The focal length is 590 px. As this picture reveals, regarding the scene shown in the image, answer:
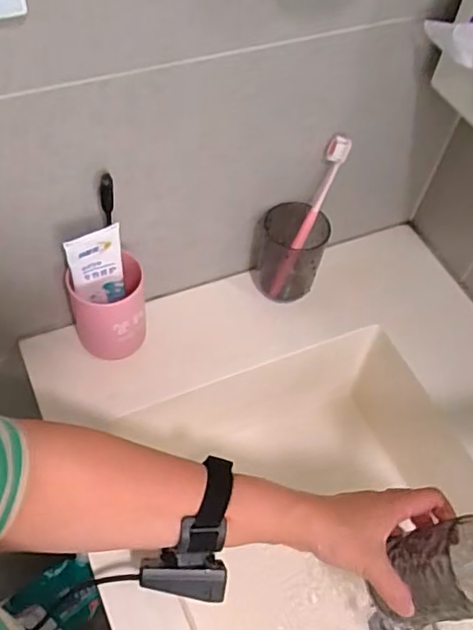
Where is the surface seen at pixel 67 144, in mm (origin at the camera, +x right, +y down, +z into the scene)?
(-136, -135, 482)

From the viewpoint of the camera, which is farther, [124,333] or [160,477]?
[124,333]

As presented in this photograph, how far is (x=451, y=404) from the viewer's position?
641 millimetres

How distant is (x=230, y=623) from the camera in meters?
0.606

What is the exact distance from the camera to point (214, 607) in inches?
24.09

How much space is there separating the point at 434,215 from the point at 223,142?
13.15 inches

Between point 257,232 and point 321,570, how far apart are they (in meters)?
0.384

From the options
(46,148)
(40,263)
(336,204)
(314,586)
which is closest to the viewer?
(46,148)

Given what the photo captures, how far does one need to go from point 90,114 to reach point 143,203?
106mm

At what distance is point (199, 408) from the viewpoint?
0.646m

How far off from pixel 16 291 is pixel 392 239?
48.1 cm

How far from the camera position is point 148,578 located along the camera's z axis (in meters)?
0.453

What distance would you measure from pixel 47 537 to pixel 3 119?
305 millimetres

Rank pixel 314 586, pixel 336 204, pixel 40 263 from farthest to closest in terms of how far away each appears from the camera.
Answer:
pixel 336 204
pixel 314 586
pixel 40 263

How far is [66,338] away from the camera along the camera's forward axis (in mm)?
641

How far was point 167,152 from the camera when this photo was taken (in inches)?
20.68

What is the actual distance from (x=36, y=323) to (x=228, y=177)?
0.255 m

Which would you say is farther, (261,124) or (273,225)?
(273,225)

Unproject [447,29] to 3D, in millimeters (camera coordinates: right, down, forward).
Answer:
(177, -240, 532)

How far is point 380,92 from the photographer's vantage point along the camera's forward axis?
0.595 meters

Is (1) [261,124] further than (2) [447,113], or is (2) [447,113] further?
(2) [447,113]

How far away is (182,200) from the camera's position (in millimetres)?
582

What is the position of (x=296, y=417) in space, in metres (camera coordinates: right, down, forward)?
(0.077, 0.136, 0.769)
